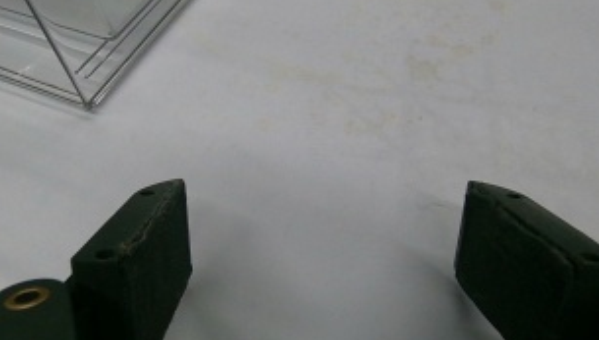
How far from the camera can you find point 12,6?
168mm

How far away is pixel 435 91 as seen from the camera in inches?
5.83

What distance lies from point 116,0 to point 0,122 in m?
0.07

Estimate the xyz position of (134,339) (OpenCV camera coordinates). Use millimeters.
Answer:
(-25, 26, 63)

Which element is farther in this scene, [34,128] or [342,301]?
[34,128]

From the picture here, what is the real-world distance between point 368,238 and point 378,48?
0.251 feet

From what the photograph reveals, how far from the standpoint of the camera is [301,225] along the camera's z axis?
0.12 m

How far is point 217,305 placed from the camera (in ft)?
0.35

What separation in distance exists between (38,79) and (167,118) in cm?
5.1

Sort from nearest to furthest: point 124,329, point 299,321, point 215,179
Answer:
point 124,329 → point 299,321 → point 215,179

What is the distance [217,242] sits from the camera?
0.12m

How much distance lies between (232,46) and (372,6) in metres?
0.06

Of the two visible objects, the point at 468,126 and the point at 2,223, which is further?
the point at 468,126

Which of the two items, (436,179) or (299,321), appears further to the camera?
(436,179)

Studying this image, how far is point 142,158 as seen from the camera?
13.0 centimetres

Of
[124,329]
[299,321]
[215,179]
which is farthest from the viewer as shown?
[215,179]

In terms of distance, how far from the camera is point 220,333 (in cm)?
10.2

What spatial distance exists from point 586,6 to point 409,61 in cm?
8.2

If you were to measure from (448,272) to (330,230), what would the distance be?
0.03m

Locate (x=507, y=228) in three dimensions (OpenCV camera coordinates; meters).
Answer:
(0.038, 0.011, 0.078)

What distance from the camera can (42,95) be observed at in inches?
5.62

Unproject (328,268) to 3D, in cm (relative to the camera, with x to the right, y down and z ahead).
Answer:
(0.8, 2.6, 11.2)

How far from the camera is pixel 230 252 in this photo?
0.372 ft
